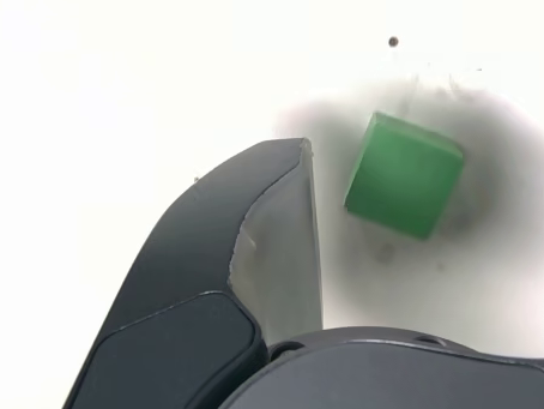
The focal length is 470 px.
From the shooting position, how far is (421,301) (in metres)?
0.25

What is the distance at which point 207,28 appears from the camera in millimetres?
227

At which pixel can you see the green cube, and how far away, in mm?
(403, 174), 196 mm

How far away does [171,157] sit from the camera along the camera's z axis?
254 millimetres

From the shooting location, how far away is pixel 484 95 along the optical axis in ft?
0.69

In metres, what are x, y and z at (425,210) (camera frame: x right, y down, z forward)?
(0.067, 0.003, 0.199)

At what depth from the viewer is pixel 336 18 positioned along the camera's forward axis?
0.702ft

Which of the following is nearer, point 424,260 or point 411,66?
point 411,66

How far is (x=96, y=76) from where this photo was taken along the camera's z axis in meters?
0.25

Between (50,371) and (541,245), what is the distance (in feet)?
1.02

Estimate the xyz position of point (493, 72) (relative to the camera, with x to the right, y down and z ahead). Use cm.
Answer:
(10.3, -6.1, 20.7)

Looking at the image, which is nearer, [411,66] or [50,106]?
[411,66]

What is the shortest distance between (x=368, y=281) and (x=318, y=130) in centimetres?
8.8

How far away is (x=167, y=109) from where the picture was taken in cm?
24.6

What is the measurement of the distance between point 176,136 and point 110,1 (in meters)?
0.07

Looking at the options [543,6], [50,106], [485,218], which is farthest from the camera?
[50,106]

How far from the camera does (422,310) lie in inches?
10.05

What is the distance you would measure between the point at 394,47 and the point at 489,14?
0.04 m
